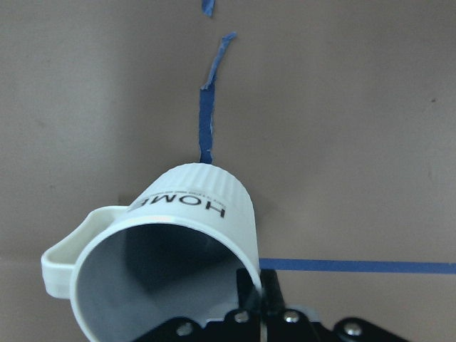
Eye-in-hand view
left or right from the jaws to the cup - left
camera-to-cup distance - 21.9 centimeters
